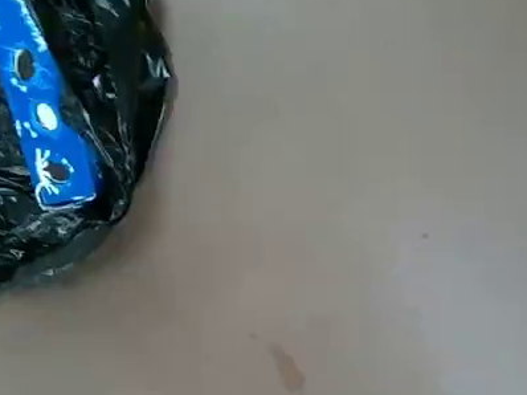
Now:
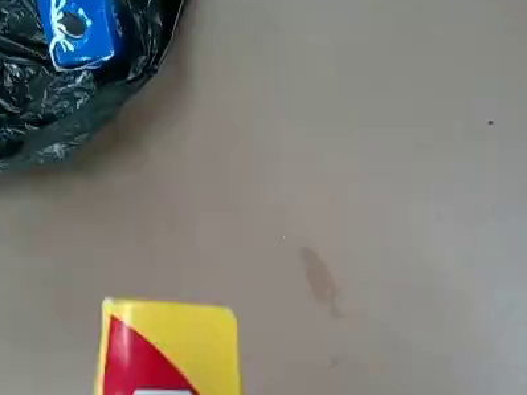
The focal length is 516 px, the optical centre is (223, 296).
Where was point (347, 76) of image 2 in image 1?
[302, 200]
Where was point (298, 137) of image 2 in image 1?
[262, 250]
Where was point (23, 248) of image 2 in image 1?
[8, 353]
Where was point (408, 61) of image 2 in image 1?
[353, 187]
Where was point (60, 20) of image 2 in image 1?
[45, 168]
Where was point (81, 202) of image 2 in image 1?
[64, 311]
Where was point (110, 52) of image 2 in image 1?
[92, 194]
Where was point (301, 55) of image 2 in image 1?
[260, 183]
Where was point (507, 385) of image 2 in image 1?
out of view
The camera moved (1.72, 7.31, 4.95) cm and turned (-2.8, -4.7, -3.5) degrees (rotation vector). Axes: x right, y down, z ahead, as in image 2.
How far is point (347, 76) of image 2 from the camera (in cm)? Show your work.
Same point in image 1: (302, 200)
Lens distortion: small
With the camera's turn undone = (302, 200) rotated by (2.8, 4.7, 3.5) degrees = (354, 178)
Shift in y = 178 - 76 = 102 px
Pixels from centre = 178 - 296 = -118 px
Depth = (focal length · move down - pixels from centre · move ahead) / shift = (516 · 7.31 - (-118) · 4.95) / 102 = (3771.96 - (-584.1)) / 102 = 4356.06 / 102 = 42.7 cm
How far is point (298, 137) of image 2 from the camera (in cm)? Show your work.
Same point in image 1: (262, 250)
Lens distortion: small
With the camera's turn undone = (262, 250) rotated by (2.8, 4.7, 3.5) degrees = (309, 228)
Shift in y = 228 - 137 = 91 px
Pixels from centre = 228 - 296 = -68 px
Depth = (focal length · move down - pixels from centre · move ahead) / shift = (516 · 7.31 - (-68) · 4.95) / 91 = (3771.96 - (-336.6)) / 91 = 4108.56 / 91 = 45.1 cm
